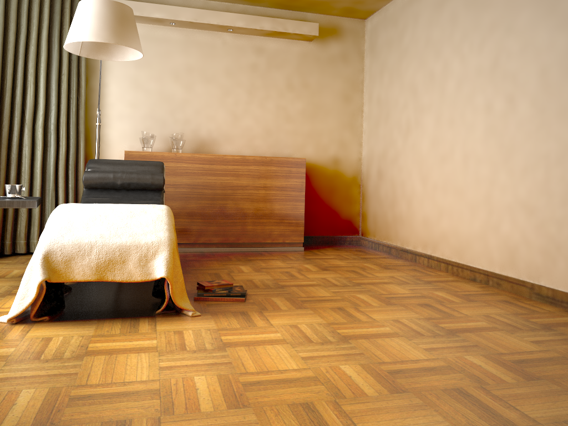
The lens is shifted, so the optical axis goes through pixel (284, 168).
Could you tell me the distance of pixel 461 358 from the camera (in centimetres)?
190

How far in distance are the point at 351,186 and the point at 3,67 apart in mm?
3443

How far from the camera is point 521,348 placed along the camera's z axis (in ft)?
6.66

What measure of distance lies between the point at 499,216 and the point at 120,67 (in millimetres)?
3588

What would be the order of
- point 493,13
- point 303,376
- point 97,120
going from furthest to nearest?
point 97,120 → point 493,13 → point 303,376

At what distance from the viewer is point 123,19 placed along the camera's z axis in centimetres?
284

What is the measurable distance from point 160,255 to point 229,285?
0.58 metres

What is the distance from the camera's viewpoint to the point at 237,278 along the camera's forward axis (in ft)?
10.8

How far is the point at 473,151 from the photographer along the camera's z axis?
353 centimetres

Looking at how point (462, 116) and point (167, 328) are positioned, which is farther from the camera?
point (462, 116)

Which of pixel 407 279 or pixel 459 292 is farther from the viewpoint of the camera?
pixel 407 279

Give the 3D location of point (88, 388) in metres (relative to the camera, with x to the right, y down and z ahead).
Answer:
(-0.61, 0.69, 1.53)

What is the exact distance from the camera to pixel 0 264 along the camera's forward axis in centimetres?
356

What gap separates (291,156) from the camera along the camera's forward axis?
5.16 meters

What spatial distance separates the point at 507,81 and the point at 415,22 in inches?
55.5

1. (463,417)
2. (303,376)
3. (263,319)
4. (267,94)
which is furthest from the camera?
(267,94)

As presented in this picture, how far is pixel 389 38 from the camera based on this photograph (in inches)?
191

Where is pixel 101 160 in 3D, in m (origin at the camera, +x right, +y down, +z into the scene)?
(-1.40, -0.06, 3.75)

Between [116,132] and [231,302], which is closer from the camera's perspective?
[231,302]

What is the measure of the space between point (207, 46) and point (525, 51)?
299cm

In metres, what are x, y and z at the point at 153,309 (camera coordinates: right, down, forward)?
(-0.66, 0.71, 2.48)

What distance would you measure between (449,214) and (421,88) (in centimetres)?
115

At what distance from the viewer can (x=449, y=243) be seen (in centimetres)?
377
